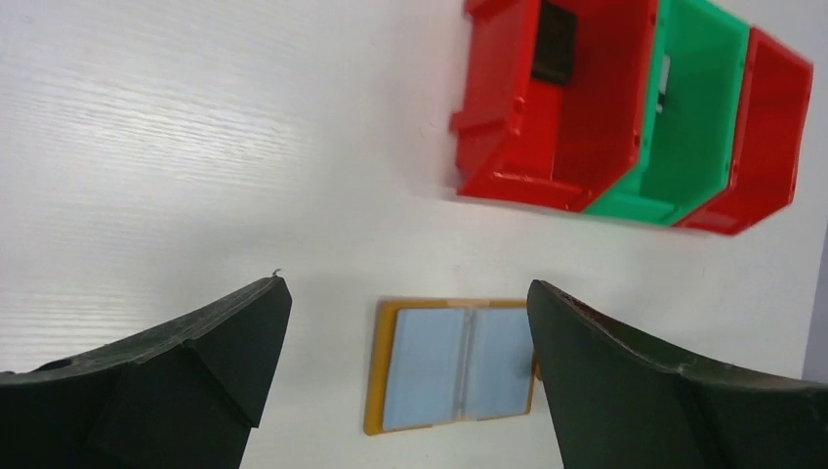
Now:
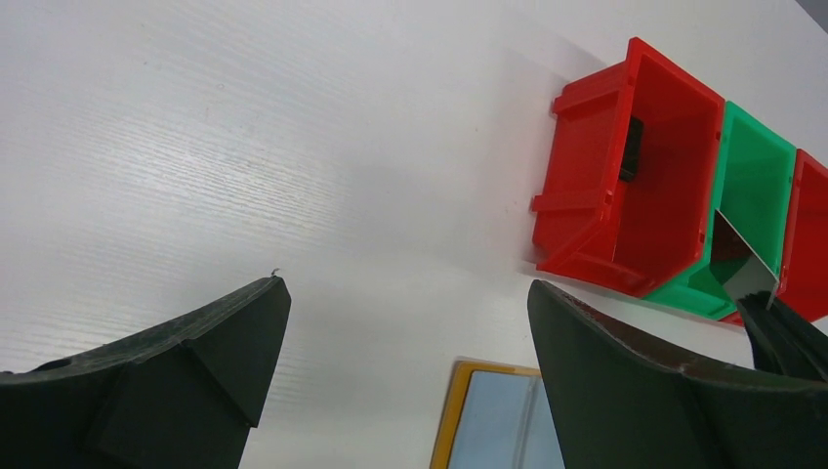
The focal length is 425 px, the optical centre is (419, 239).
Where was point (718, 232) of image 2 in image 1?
[660, 132]
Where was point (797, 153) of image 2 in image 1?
[750, 32]
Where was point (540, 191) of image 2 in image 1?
[460, 107]
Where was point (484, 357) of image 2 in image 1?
[412, 293]
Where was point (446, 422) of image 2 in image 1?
[376, 364]
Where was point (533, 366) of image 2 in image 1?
[469, 298]
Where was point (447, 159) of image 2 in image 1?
[340, 81]
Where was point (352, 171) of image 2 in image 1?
[223, 107]
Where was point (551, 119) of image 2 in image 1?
[465, 21]
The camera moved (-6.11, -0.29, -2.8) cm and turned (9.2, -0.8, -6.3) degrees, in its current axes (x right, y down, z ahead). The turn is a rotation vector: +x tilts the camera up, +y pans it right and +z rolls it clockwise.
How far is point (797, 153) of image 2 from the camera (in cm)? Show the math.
In image 1: (750, 32)
Lens distortion: small
Without the rotation = (750, 32) rotated by (-9.2, 0.8, 6.3) degrees = (757, 144)
Shift in x = 757 − 797 = -40 px
Pixels from centre = 757 − 419 = 338 px
Depth = (focal length × move right − pixels from centre × move ahead) ÷ shift = (425 × (-6.11) − 338 × (-2.8)) ÷ (-40) = (-2596.75 − (-946.4)) ÷ (-40) = -1650.35 ÷ (-40) = 41.3 cm
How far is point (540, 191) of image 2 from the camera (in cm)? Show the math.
In image 1: (460, 107)
Lens distortion: small
Without the rotation = (460, 107) rotated by (-9.2, 0.8, 6.3) degrees = (475, 184)
Shift in x = 475 − 540 = -65 px
Pixels from centre = 475 − 419 = 56 px
Depth = (focal length × move right − pixels from centre × move ahead) ÷ shift = (425 × (-6.11) − 56 × (-2.8)) ÷ (-65) = (-2596.75 − (-156.8)) ÷ (-65) = -2439.95 ÷ (-65) = 37.5 cm
